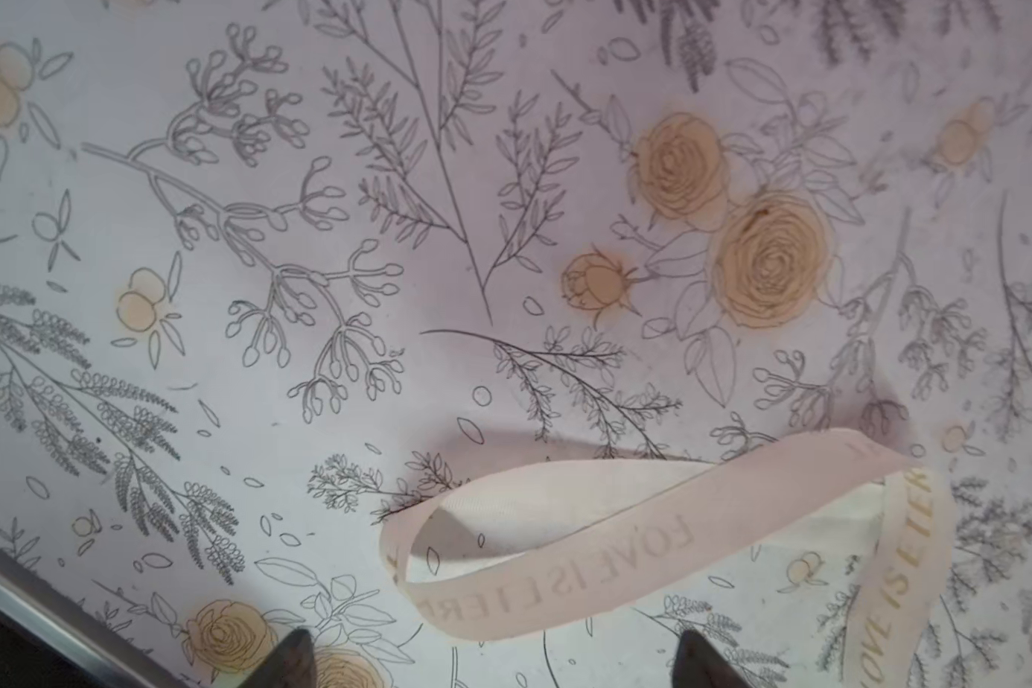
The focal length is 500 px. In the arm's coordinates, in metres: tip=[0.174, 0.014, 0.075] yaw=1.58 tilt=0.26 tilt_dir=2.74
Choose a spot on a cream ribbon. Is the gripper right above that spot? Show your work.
Cream ribbon: at (575, 569)
Spot straight below the gripper: (467, 483)
Gap right in the image ≈ 0.035 m
Gap up in the image ≈ -0.027 m
Image right, in the arm's axes = (cos(yaw), sin(yaw)) = (cos(1.58), sin(1.58)) = (-0.009, 1.000)
Image up, in the arm's axes = (-sin(yaw), cos(yaw)) = (-1.000, -0.009)
Move = gap right × image right + gap up × image up = 0.035 × (-0.009, 1.000) + (-0.027) × (-1.000, -0.009) = (0.027, 0.035) m
New position = tip + move = (0.174, 0.014) + (0.027, 0.035) = (0.201, 0.049) m
Distance to move = √(0.027² + 0.035²) = 0.044 m
Lined up (within 0.02 m)? 0.044 ≥ 0.02, so no
